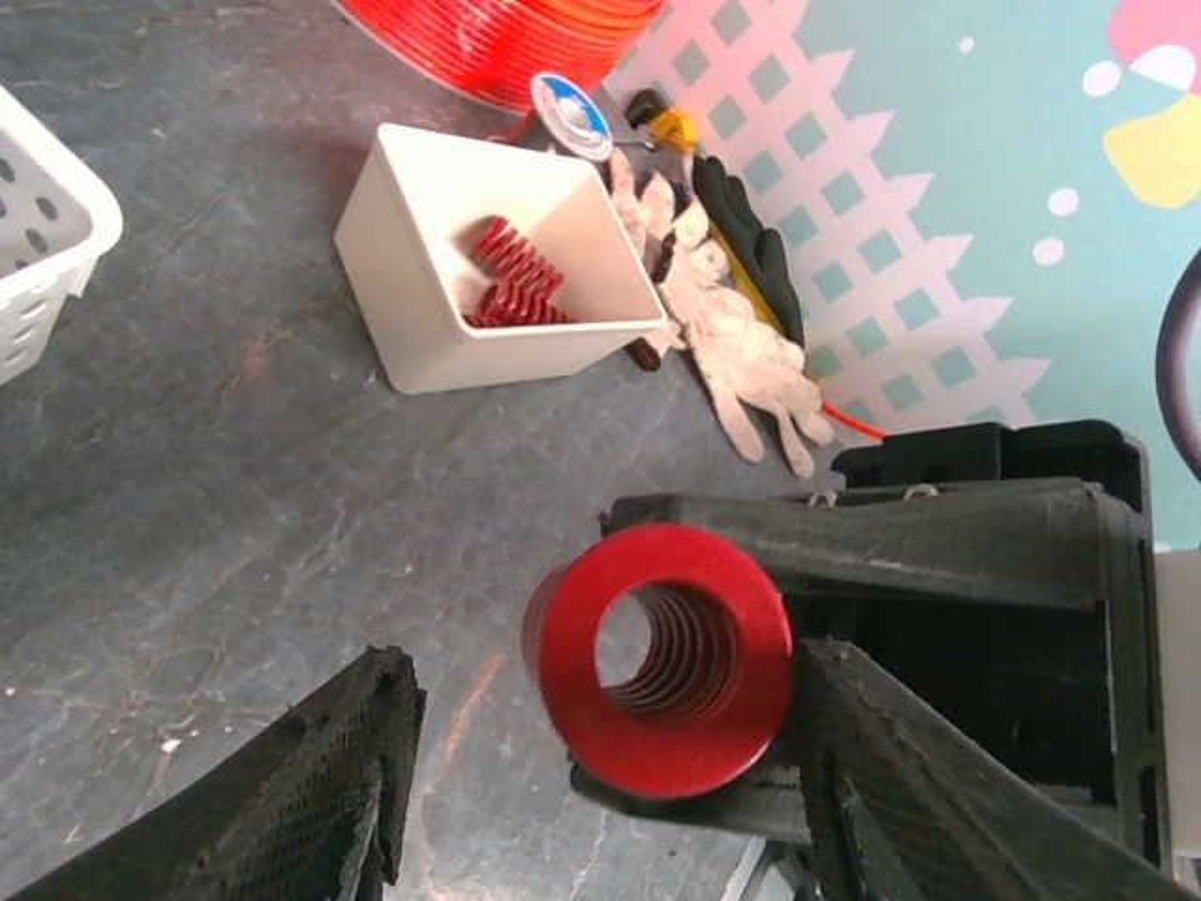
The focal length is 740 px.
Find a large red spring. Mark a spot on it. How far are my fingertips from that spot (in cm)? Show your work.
Where the fingertips would meet: pixel (617, 715), depth ≈ 9.5 cm
Large red spring: pixel (699, 714), depth ≈ 9.2 cm
Forward = object depth - fingertip depth = 9.2 - 9.5 = -0.3 cm
Right of the fingertips ≈ 1.0 cm
Down from the fingertips ≈ -0.1 cm
Total distance = √(forward² + right² + down²) = √((-0.3)² + 1.0² + (-0.1)²) = 1.0 cm
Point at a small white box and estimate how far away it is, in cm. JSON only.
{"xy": [385, 252], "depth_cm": 33.5}
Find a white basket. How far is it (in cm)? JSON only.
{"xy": [60, 216], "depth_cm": 21.1}
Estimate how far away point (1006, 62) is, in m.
0.54
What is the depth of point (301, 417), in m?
0.32
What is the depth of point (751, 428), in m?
0.56
